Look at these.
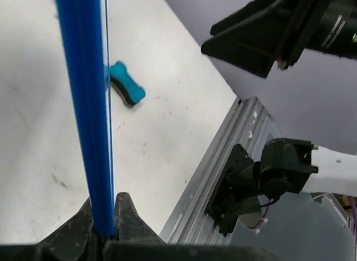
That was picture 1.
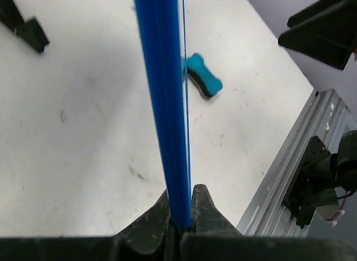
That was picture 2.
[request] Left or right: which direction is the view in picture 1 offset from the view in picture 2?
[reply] right
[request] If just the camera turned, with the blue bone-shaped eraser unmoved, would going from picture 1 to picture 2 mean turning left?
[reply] yes
